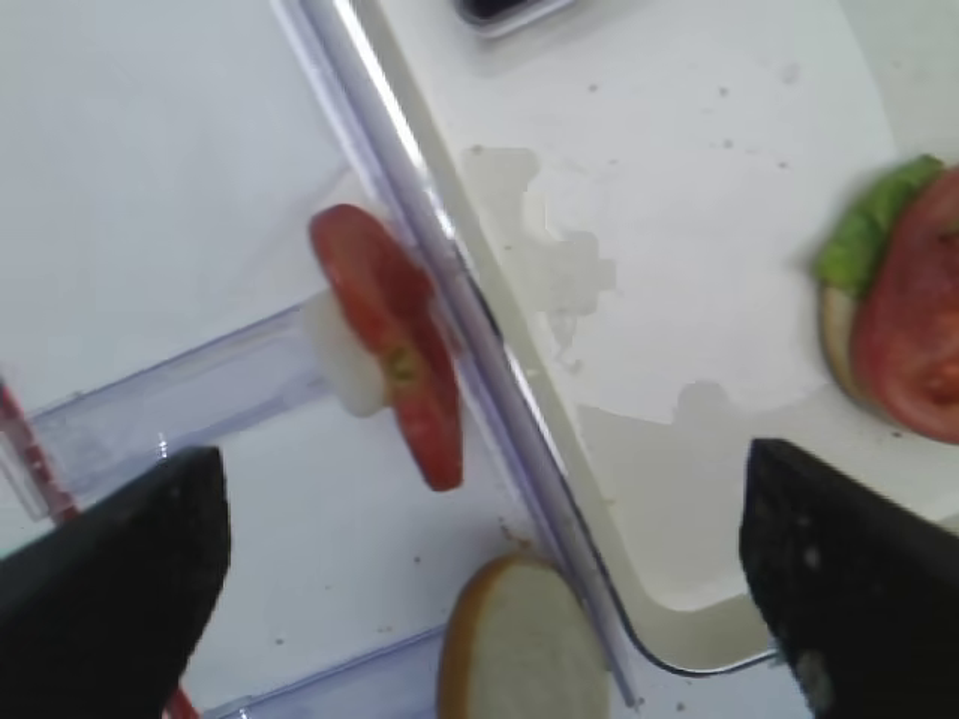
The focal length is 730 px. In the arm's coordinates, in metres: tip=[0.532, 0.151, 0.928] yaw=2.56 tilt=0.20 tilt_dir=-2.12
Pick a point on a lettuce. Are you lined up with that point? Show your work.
Lettuce: pixel (850, 258)
Spot straight below the gripper: (483, 336)
Offset right in the picture ≈ 0.122 m
Offset up in the picture ≈ 0.027 m
Picture right, in the arm's axes = (cos(yaw), sin(yaw)) = (cos(2.56), sin(2.56)) = (-0.836, 0.549)
Picture up, in the arm's axes = (-sin(yaw), cos(yaw)) = (-0.549, -0.836)
Move = offset right * picture right + offset up * picture up = 0.122 * (-0.836, 0.549) + 0.027 * (-0.549, -0.836) = (-0.117, 0.044) m
Goal = tip + move = (0.532, 0.151) + (-0.117, 0.044) = (0.415, 0.195) m
Distance to move = sqrt((-0.117)^2 + 0.044^2) = 0.125 m
Lined up (within 0.02 m)? 0.125 >= 0.02, so no
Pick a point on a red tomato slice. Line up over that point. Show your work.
Red tomato slice: pixel (907, 321)
Spot straight below the gripper: (483, 336)
Offset right in the picture ≈ 0.137 m
Offset up in the picture ≈ 0.007 m
Picture right, in the arm's axes = (cos(yaw), sin(yaw)) = (cos(2.56), sin(2.56)) = (-0.836, 0.549)
Picture up, in the arm's axes = (-sin(yaw), cos(yaw)) = (-0.549, -0.836)
Move = offset right * picture right + offset up * picture up = 0.137 * (-0.836, 0.549) + 0.007 * (-0.549, -0.836) = (-0.118, 0.069) m
Goal = tip + move = (0.532, 0.151) + (-0.118, 0.069) = (0.414, 0.220) m
Distance to move = sqrt((-0.118)^2 + 0.069^2) = 0.137 m
Lined up before moving (within 0.02 m)? 0.137 >= 0.02, so no
